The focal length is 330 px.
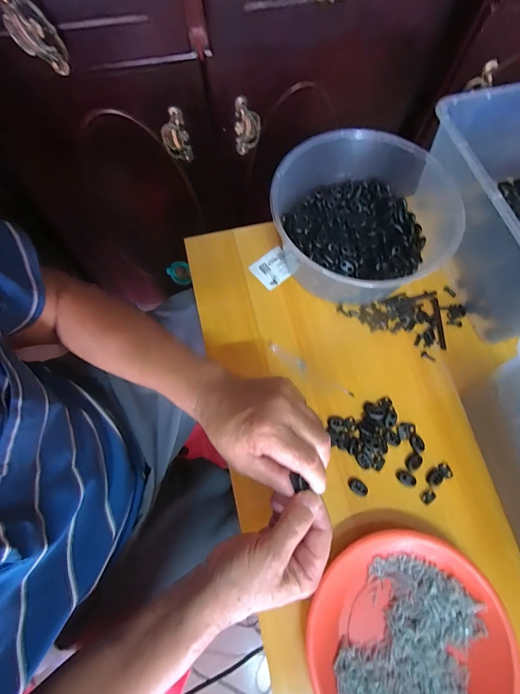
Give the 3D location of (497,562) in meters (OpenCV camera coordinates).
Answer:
(0.256, 0.232, 0.357)

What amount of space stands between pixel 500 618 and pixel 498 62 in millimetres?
697

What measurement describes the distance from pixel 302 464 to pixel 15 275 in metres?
0.304

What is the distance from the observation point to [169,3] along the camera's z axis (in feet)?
1.195

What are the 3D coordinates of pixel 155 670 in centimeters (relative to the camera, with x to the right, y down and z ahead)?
(-8.2, 25.4, 26.0)

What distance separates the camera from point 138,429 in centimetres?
46.2

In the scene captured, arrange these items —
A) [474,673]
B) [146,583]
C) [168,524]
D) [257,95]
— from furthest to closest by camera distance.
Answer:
1. [257,95]
2. [168,524]
3. [146,583]
4. [474,673]

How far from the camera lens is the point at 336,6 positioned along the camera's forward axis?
0.394 metres

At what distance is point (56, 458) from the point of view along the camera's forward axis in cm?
30.7

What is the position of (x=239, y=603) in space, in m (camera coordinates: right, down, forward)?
(-0.016, 0.197, 0.255)

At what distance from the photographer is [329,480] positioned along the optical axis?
38.0 cm

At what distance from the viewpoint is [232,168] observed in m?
0.658

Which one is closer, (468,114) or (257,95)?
(468,114)

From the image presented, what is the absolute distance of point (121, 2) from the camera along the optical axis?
356 millimetres

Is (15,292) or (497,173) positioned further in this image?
(497,173)

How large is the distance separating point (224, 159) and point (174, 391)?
0.509 m

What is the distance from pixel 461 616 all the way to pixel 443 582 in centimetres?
3.3

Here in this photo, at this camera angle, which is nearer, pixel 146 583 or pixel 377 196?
pixel 146 583

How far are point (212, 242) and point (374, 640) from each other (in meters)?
0.507

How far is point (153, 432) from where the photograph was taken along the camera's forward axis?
0.467m

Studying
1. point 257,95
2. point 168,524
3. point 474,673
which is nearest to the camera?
point 474,673

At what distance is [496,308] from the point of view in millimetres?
442

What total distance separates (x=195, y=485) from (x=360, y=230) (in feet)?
1.451
